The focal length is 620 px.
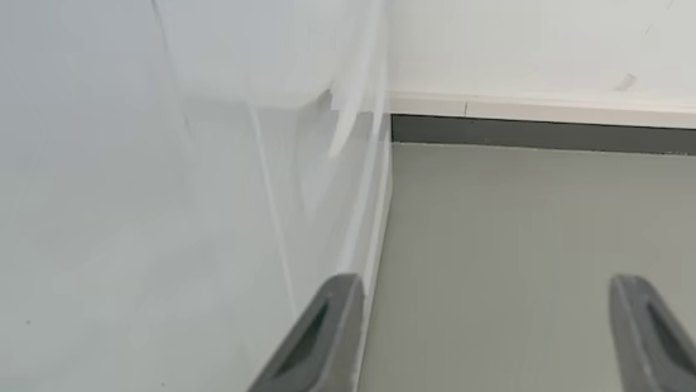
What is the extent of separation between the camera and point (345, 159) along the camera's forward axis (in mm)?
459

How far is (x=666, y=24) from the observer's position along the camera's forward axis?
2.374ft

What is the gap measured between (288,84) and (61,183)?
0.120 m

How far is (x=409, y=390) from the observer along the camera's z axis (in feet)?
1.863

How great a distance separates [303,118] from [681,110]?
638mm

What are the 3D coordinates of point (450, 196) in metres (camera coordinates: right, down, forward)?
(0.128, -0.001, 0.787)

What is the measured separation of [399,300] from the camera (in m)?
0.658

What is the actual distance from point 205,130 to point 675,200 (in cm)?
70.6

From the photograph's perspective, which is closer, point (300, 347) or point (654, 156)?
point (300, 347)

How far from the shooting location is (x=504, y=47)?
788 millimetres

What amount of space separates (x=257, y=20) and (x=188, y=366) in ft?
0.469

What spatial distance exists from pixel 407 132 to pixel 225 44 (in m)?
0.668

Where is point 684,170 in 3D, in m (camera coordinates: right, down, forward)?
(0.453, -0.040, 0.790)

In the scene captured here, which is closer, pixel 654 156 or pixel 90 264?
pixel 90 264

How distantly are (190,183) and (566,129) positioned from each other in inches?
28.08

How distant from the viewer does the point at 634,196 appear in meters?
0.757

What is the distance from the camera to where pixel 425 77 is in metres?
0.834

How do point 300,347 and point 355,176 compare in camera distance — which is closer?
point 300,347

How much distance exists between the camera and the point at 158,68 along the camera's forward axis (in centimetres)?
18.7

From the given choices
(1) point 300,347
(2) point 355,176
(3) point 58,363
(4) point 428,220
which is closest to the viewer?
(1) point 300,347

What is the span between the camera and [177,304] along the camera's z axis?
9.76 inches

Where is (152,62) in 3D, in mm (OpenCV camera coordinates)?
(-51, -36, 186)

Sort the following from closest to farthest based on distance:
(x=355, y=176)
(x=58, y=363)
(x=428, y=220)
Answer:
(x=58, y=363)
(x=355, y=176)
(x=428, y=220)
